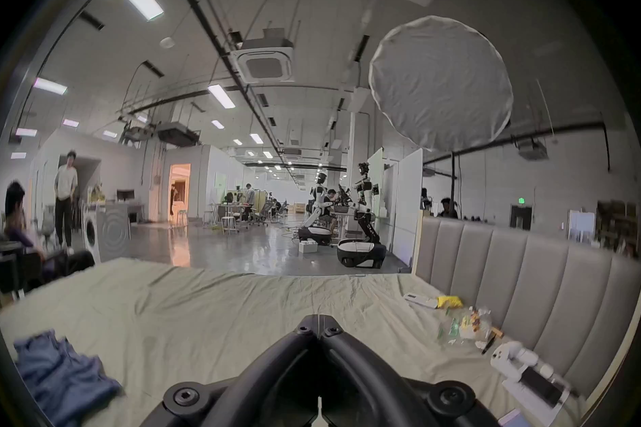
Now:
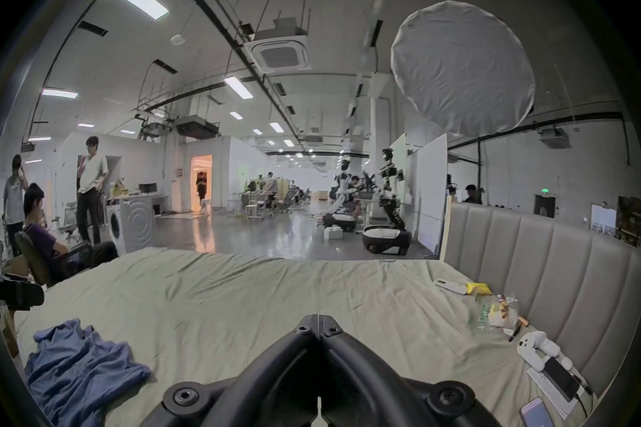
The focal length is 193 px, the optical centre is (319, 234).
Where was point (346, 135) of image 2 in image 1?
[325, 148]
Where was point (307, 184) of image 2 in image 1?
[284, 197]
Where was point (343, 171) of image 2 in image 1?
[319, 184]
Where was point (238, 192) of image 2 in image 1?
[215, 203]
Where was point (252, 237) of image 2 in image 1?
[227, 250]
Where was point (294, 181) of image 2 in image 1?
[271, 193]
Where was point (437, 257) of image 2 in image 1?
[409, 271]
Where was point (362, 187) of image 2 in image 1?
[338, 200]
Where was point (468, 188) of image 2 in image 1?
[444, 201]
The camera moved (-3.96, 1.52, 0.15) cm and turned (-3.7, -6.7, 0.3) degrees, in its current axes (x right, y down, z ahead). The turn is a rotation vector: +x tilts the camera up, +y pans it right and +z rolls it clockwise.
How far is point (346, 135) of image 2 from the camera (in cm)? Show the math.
In image 1: (325, 148)
Lens distortion: too large to triangulate
Depth ≈ 693.4 cm
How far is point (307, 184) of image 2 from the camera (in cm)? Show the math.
In image 1: (284, 197)
Lens distortion: small
Corrected for the turn = (284, 197) rotated by (3.7, 6.7, -0.3) degrees = (306, 185)
Disparity in x = 306 - 307 = -1 px, too small to triangulate
Depth ≈ 694.2 cm
